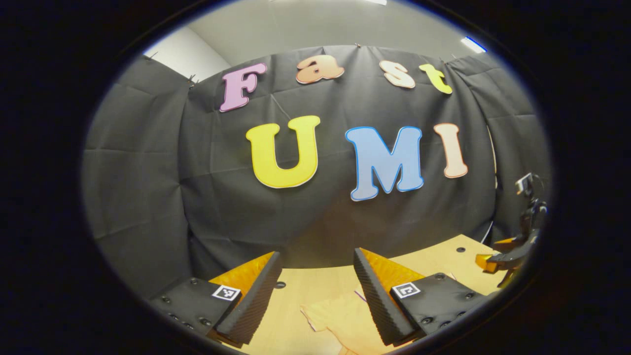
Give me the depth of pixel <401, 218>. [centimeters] 67.5 centimeters.
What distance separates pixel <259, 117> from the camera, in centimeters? 76.9 centimeters.
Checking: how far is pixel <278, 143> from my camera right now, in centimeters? 73.6 centimeters.
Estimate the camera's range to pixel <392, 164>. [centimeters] 67.6 centimeters.
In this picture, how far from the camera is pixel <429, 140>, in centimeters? 69.7 centimeters.
